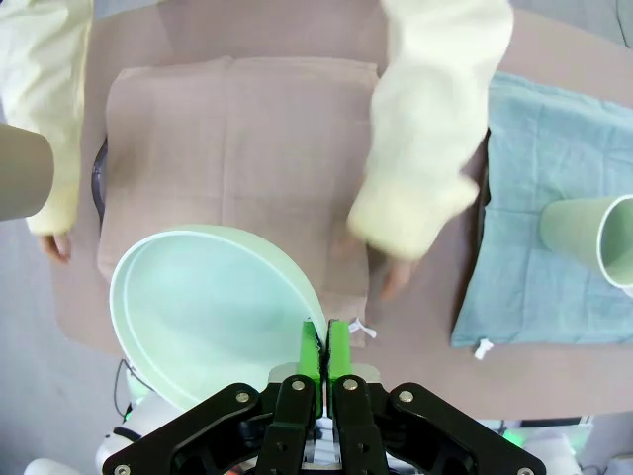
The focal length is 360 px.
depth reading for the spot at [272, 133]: 17.4 inches
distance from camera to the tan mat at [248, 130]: 17.6 inches
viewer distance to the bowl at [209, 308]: 6.9 inches
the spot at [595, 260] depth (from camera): 10.2 inches
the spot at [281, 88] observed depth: 16.7 inches
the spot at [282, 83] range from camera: 16.6 inches
